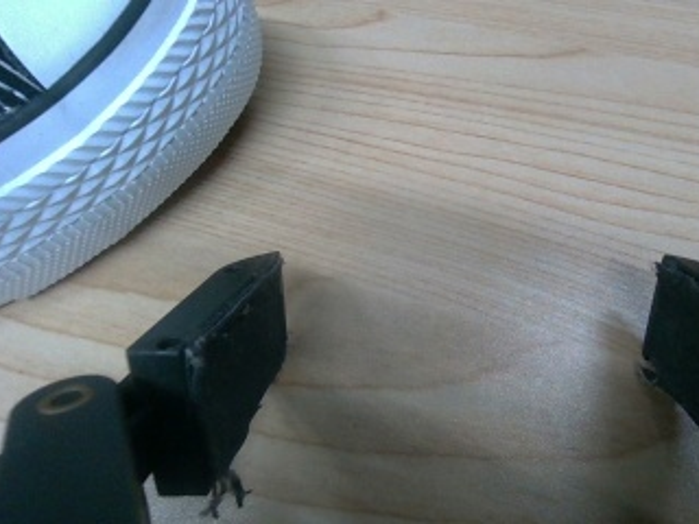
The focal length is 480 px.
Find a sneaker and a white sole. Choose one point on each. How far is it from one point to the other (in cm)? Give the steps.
Sneaker: pixel (105, 84), depth ≈ 9.1 cm
White sole: pixel (64, 208), depth ≈ 9.6 cm
Difference across the image ≈ 2.6 cm
Depth difference = 9.6 - 9.1 = 0.5 cm
Straight-line distance = √(difference across the image² + depth difference²) = √(2.6² + 0.5²) = 2.6 cm
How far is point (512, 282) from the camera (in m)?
0.112
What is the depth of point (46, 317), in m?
0.108
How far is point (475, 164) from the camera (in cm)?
12.9
